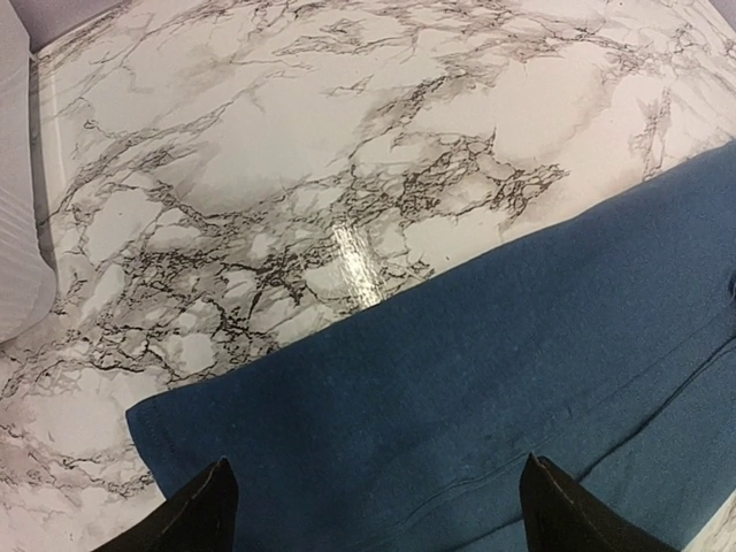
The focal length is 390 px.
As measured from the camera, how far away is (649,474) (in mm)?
186

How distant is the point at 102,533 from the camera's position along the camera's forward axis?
160 mm

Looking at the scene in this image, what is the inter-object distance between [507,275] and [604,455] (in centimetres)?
12.7

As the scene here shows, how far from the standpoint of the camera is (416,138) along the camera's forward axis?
0.750 feet

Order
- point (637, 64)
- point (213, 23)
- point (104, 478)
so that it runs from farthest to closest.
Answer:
point (637, 64) > point (213, 23) > point (104, 478)

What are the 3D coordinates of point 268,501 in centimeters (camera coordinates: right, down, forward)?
(-5.5, 11.2, 17.2)

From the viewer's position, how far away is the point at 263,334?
196mm

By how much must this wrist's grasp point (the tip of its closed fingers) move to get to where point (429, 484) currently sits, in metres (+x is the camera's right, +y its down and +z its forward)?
(0.027, 0.050, 0.088)

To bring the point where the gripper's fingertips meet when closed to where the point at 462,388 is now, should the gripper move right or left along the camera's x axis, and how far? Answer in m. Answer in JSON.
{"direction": "right", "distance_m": 0.044}

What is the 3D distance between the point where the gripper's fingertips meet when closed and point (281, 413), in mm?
102

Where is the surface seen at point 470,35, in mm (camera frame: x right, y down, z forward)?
(75, -195, 256)

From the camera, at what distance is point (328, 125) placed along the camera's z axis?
8.90 inches

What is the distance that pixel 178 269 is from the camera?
0.20m

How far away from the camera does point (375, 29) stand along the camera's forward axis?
250 millimetres

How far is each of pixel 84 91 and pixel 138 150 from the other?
99 millimetres

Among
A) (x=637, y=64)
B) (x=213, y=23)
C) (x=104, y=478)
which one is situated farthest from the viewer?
(x=637, y=64)

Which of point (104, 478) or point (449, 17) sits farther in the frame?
point (449, 17)

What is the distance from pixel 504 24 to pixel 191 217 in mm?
285

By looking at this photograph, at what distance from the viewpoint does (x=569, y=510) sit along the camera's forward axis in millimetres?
65

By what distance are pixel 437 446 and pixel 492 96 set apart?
8.97 inches

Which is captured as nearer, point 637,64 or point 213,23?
point 213,23

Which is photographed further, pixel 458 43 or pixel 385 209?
pixel 458 43

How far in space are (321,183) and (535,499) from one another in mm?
189

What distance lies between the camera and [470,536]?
0.574 feet

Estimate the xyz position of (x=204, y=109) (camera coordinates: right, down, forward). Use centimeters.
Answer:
(-11.4, -11.6, 22.3)

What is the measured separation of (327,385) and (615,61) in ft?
1.19

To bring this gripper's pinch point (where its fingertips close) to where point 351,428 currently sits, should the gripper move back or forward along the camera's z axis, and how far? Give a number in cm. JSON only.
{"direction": "forward", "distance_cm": 9.2}
